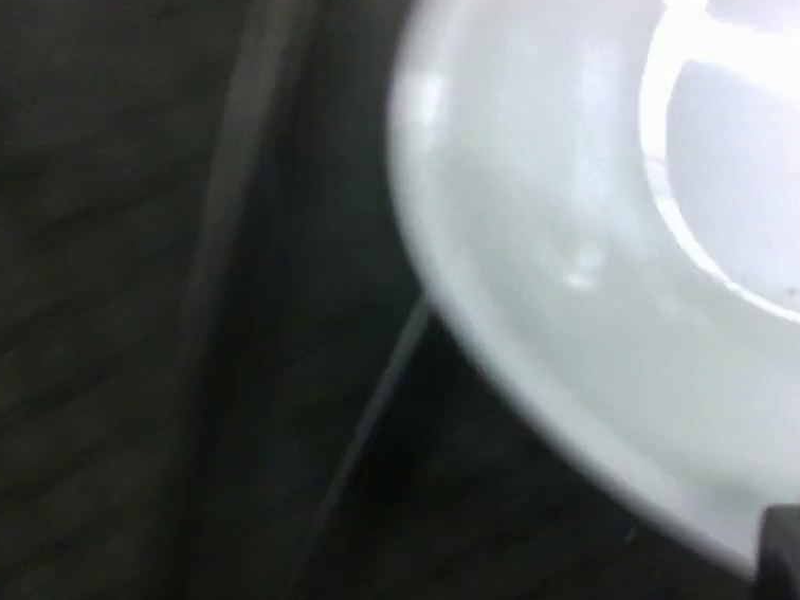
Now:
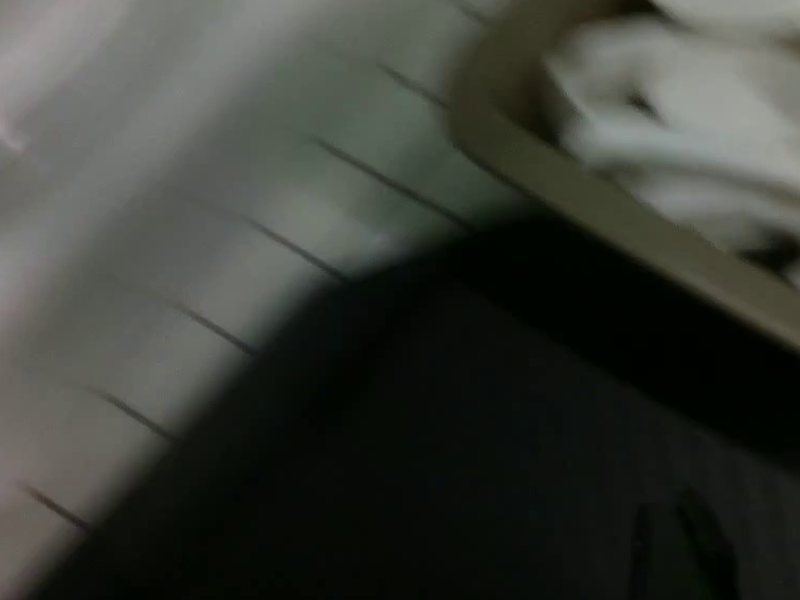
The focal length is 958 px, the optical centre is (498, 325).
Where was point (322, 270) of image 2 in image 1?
out of view
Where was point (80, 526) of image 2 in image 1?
out of view
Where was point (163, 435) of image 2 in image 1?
out of view
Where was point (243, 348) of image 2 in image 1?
out of view
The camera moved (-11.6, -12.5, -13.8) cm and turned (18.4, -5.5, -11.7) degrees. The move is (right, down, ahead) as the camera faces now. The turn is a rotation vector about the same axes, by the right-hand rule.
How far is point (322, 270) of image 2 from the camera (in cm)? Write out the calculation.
Same point in image 1: out of view, so can't triangulate
Estimated depth ≈ 32.2 cm
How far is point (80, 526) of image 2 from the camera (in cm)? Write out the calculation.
Same point in image 1: out of view, so can't triangulate
Estimated depth ≈ 30.8 cm
